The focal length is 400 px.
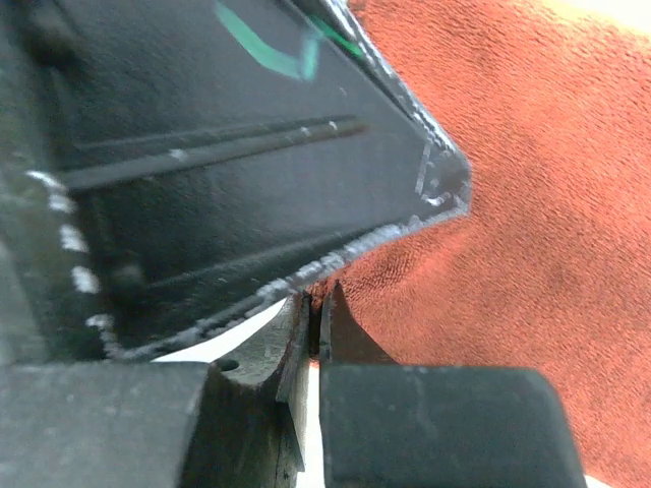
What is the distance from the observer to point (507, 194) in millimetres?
144

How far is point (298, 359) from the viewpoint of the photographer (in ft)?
0.266

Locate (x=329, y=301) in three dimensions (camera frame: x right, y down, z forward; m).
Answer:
(-0.001, 0.018, 0.120)

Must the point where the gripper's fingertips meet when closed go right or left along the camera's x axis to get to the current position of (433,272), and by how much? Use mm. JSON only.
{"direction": "right", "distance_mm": 44}

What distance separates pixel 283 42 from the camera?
6.2cm

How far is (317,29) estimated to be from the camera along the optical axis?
63mm

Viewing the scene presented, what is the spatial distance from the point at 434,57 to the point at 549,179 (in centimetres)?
5.8

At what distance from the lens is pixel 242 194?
6.4 centimetres

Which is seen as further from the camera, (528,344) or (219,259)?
(528,344)

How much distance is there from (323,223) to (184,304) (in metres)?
0.028

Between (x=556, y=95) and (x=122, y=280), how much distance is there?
5.44 inches

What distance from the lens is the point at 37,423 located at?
0.101ft

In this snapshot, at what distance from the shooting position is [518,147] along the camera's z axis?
0.455ft

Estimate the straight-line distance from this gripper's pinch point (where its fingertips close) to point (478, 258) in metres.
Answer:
0.062

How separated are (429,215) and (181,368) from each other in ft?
0.214

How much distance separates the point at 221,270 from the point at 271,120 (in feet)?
0.083

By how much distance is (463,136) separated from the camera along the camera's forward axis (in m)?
0.141

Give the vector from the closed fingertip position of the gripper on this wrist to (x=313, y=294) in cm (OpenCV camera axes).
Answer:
(-0.1, -0.2, -2.0)

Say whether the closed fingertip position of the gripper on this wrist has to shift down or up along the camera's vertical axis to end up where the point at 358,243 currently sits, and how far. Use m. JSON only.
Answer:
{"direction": "up", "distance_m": 0.018}

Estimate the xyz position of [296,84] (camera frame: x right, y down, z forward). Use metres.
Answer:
(-0.006, -0.025, 0.065)

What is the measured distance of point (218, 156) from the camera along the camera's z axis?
60mm

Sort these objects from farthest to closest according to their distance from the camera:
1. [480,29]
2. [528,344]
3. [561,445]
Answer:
[528,344] → [480,29] → [561,445]

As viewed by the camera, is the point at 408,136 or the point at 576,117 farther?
the point at 576,117

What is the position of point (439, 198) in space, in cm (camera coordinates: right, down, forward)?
(2.3, -0.9, 8.7)

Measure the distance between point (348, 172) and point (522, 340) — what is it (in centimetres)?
12.3

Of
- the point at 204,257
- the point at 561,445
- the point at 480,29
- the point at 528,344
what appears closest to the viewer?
the point at 561,445
